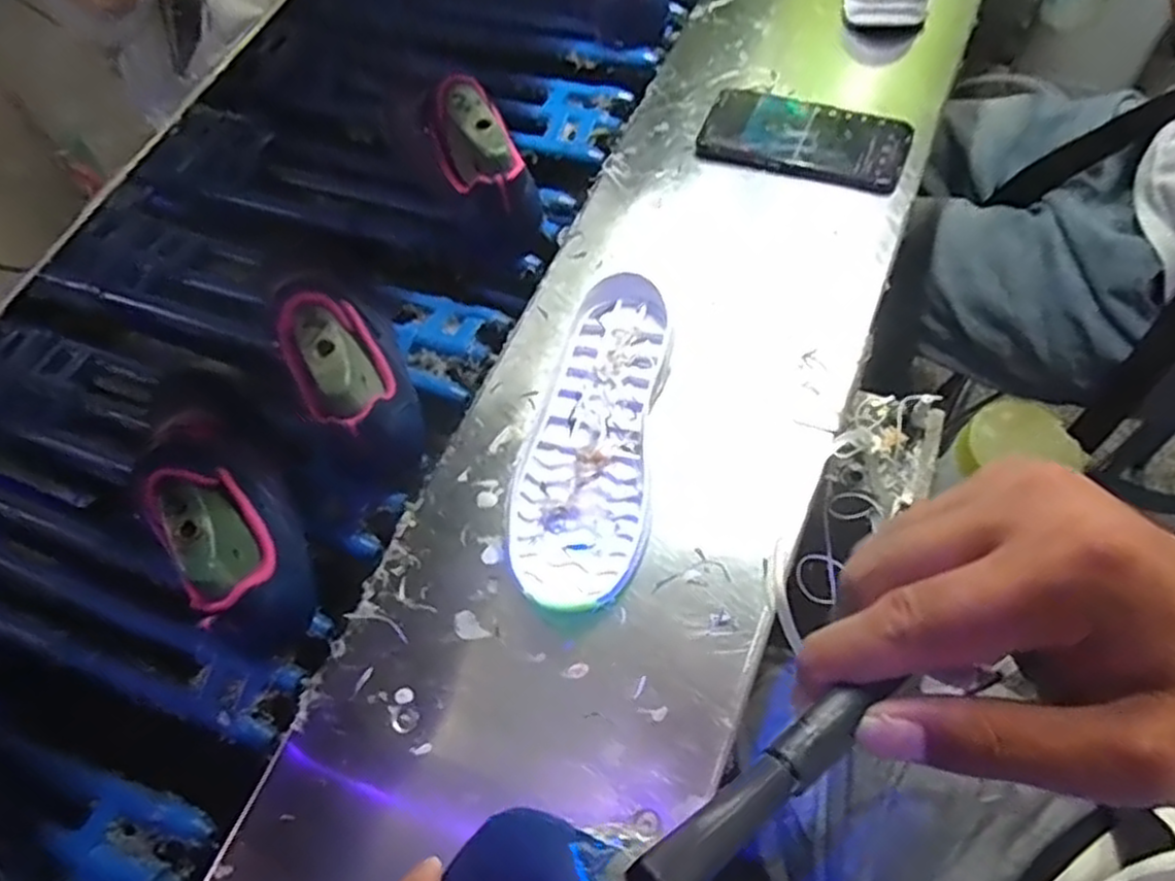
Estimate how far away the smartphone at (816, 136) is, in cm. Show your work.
Edge pixels: (704, 119), (905, 160)
Physical size across the view ~ 16.5 cm
Size in pixels = sqrt((905 - 704)**2 + (160 - 119)**2) = 205 px
Focal length ~ 750 px
Depth = focal length * physical size / size in pixels = 750 * 16.5 / 205 = 60.4 cm
